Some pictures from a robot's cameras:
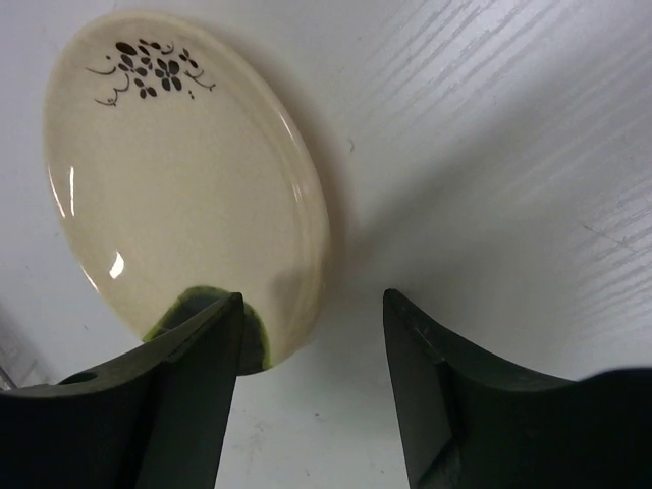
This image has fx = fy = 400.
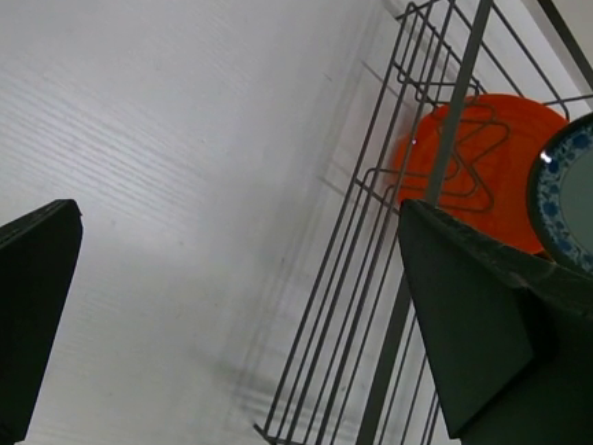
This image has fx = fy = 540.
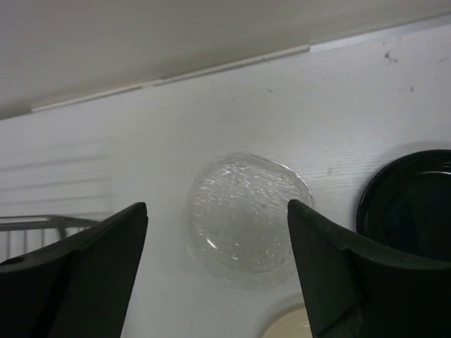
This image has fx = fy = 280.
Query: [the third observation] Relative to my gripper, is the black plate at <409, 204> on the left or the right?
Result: I'm going with right.
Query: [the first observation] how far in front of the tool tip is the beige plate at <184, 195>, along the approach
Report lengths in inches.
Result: Roughly 1.8 inches.
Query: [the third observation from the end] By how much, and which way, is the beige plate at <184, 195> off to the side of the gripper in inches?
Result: About 2.2 inches to the left, I think.
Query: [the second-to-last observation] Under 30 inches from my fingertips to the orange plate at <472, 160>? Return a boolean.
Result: True
